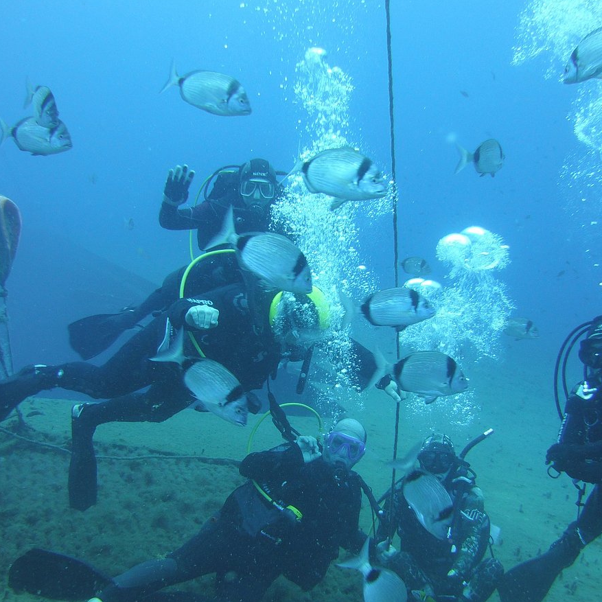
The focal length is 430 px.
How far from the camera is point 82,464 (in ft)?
13.1

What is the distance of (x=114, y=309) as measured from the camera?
47.3 ft

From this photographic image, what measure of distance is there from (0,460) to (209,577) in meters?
2.72

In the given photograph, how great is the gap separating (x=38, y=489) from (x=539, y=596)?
203 inches

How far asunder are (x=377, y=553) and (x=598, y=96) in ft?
216

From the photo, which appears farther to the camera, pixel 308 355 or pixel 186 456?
pixel 186 456

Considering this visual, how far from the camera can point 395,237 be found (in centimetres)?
447

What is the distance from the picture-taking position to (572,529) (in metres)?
4.30

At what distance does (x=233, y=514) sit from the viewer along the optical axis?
11.5 feet

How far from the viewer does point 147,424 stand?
272 inches

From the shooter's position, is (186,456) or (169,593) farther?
(186,456)

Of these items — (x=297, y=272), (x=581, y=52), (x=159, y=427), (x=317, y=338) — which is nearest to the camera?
(x=297, y=272)

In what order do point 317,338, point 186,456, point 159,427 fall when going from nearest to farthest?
point 317,338, point 186,456, point 159,427

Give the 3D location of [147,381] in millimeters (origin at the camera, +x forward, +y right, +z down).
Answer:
(4181, -1517, 807)

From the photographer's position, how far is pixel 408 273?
910 centimetres

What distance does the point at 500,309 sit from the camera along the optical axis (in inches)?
1839

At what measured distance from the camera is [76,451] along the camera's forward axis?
13.2ft

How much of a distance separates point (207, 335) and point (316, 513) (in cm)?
186

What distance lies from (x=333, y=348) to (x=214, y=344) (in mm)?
2613

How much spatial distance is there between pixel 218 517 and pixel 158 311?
7.47 feet

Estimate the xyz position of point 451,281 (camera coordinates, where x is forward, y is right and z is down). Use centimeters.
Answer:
(3880, 1345, -157)

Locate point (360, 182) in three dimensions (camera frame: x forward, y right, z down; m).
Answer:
(3.10, 0.42, -0.81)

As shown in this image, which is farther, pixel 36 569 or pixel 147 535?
pixel 147 535
